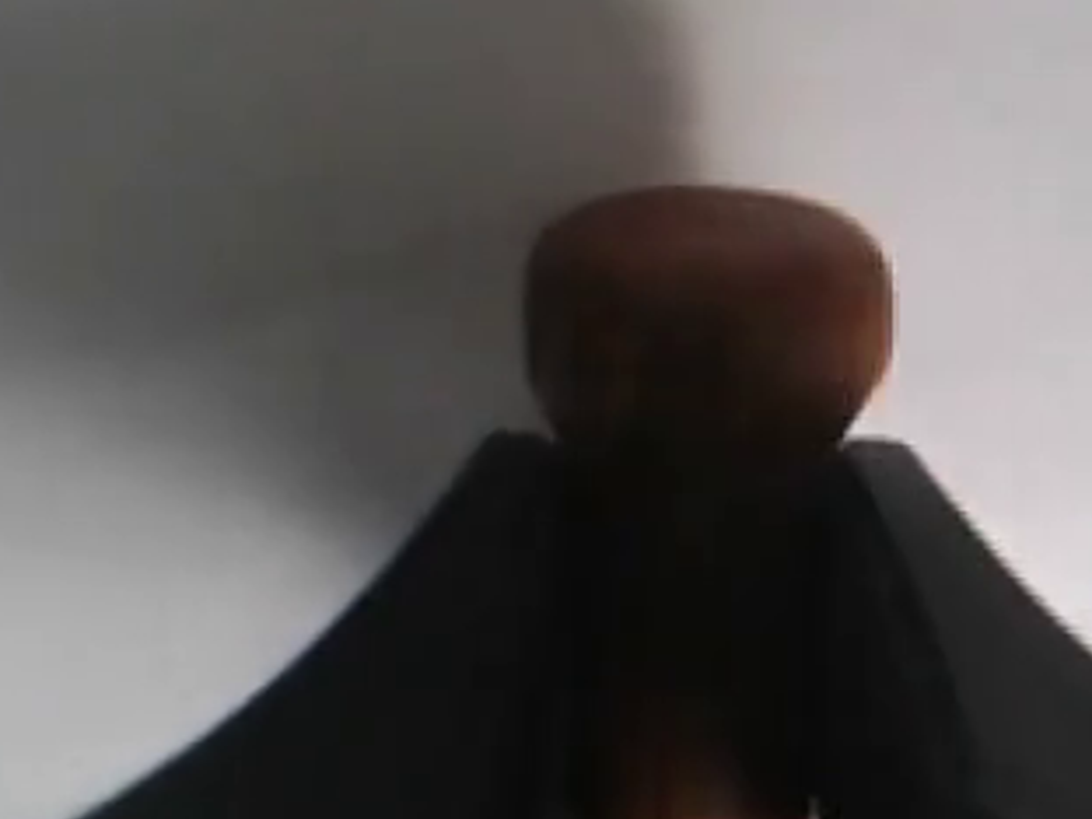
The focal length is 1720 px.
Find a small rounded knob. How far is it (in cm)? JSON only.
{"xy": [708, 302], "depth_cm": 10.6}
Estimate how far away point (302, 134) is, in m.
0.12
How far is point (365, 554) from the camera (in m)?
0.13
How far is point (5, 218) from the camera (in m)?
0.12
